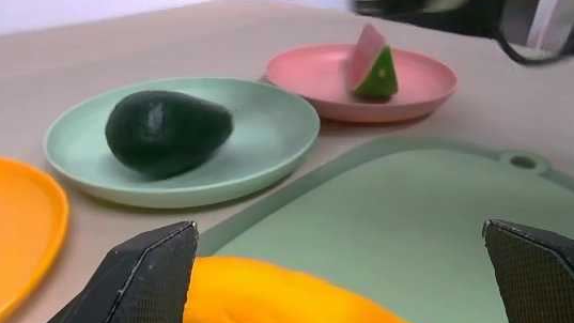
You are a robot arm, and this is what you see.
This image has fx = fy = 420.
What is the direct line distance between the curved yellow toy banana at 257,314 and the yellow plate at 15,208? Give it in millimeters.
183 millimeters.
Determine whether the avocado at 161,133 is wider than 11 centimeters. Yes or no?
No.
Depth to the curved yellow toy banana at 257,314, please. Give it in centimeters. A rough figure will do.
15 centimeters.
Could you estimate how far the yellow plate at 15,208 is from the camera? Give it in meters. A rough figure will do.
0.25 meters.
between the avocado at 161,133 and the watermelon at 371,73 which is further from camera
The watermelon.
